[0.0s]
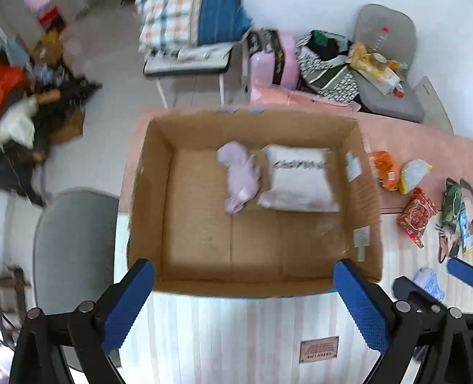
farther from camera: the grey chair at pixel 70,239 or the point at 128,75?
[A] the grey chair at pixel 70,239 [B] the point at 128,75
B
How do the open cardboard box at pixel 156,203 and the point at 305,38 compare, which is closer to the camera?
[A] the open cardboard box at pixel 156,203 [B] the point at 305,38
A
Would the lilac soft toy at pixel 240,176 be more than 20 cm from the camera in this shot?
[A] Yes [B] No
A
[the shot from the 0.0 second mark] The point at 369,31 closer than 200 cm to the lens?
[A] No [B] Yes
B
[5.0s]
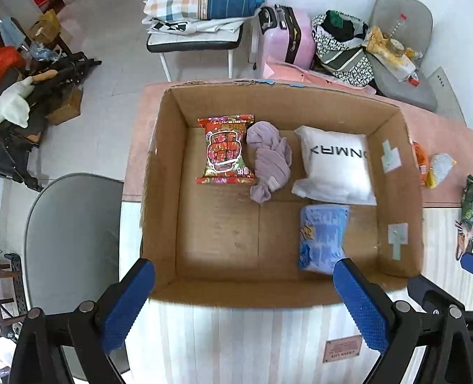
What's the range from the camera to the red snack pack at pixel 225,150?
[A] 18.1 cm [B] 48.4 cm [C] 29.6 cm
C
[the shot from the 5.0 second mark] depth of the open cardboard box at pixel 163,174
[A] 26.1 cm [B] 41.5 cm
A
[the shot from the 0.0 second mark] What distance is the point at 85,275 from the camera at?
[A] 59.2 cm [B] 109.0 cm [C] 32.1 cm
C
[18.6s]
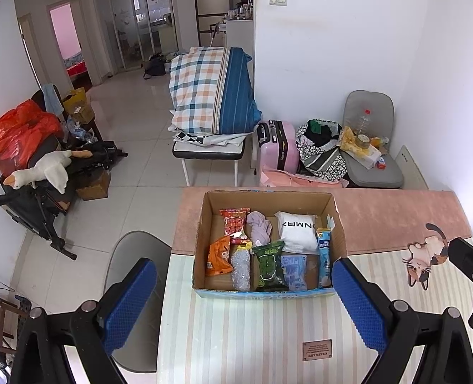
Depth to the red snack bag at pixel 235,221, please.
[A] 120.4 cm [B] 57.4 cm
B
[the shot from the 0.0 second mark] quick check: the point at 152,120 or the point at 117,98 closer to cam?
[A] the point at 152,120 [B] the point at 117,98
A
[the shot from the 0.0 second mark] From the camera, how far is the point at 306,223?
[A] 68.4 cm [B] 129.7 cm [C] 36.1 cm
C
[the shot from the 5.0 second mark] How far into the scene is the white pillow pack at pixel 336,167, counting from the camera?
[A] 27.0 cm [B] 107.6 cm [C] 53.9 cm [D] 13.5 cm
A
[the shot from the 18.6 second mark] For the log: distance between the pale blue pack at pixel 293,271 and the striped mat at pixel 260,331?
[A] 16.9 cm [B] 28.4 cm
A
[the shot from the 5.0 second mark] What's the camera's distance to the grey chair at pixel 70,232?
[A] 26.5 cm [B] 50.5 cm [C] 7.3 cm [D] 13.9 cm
A
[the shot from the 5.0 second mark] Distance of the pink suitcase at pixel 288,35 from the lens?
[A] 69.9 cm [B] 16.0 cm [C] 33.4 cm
A
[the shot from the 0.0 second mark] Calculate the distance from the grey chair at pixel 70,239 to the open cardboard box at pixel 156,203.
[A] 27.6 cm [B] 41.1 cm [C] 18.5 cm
C
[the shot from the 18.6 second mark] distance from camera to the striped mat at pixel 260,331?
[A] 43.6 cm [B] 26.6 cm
A
